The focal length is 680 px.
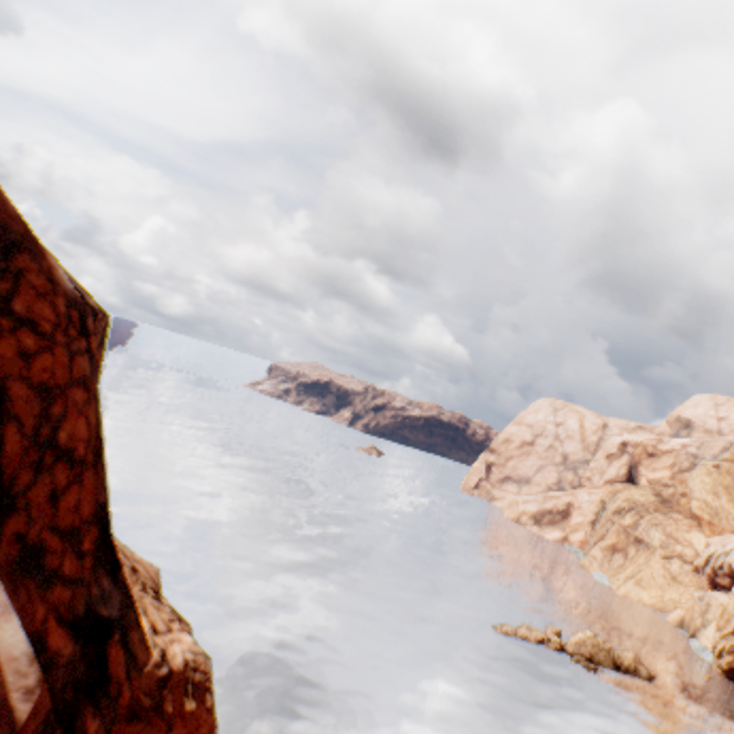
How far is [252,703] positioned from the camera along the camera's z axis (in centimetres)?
4682

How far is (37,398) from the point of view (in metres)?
6.57

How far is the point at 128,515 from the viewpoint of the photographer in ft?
252

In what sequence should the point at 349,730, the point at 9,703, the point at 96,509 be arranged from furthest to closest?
the point at 349,730 → the point at 96,509 → the point at 9,703

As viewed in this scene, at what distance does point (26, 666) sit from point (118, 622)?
2721 millimetres

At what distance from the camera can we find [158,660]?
1486cm

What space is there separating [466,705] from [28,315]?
55420 millimetres

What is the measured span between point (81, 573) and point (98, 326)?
396cm

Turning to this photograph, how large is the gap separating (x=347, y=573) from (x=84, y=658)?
74422 mm

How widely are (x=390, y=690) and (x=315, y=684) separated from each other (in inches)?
235

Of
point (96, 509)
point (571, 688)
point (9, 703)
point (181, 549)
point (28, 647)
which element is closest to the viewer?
point (9, 703)

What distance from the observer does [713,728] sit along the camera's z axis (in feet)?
205

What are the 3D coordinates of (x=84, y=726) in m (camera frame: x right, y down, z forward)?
(-2.22, 2.87, 6.11)

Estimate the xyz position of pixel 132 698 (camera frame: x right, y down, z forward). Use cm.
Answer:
(-410, 595, 1356)

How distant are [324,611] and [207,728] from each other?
5267 centimetres

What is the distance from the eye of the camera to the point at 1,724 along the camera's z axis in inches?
167

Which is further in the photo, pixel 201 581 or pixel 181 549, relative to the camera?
pixel 181 549

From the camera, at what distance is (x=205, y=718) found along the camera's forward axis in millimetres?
14942

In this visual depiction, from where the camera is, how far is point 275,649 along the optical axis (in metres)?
55.0

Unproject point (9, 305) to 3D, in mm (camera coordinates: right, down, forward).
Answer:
(-3173, -600, 6625)

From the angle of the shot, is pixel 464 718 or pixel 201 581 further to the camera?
pixel 201 581

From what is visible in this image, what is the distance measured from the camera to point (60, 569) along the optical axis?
641 cm
